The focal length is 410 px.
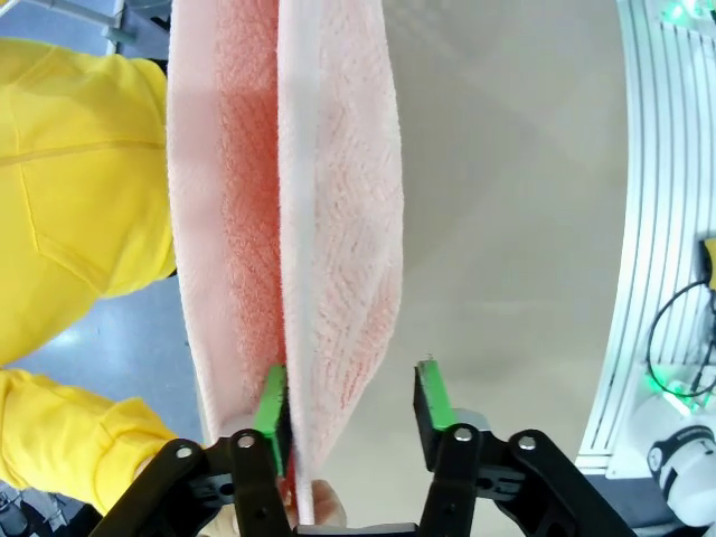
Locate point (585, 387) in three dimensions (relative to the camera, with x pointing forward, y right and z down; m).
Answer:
(0.467, 0.305, 0.150)

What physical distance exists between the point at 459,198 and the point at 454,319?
0.148 meters

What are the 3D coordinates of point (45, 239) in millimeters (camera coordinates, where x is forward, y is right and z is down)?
(346, -336, -38)

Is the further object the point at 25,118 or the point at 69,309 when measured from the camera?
the point at 69,309

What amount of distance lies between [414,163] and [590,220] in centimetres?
22.5

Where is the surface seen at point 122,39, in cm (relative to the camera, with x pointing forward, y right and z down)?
(143.4, -108.8, -109.2)

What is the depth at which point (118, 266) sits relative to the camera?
0.475m

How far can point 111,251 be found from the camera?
451 mm

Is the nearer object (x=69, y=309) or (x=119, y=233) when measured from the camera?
(x=69, y=309)

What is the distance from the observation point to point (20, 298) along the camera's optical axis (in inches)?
12.82

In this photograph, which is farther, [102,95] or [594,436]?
[594,436]

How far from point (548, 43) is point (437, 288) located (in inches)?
13.35

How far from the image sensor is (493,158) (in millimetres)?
445

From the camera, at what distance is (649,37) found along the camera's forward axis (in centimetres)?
46.2

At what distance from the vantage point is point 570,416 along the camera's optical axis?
0.480 metres

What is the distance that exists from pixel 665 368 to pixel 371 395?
0.527 m

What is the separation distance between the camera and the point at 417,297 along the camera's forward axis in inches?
19.59

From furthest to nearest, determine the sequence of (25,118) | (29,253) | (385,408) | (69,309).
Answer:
(385,408) > (69,309) > (29,253) > (25,118)

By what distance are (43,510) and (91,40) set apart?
12.492ft

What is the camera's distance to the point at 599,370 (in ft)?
1.506

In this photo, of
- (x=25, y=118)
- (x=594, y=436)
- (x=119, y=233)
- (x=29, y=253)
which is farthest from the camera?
(x=594, y=436)

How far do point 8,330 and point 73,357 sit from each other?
6.880ft

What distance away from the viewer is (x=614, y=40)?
374 mm
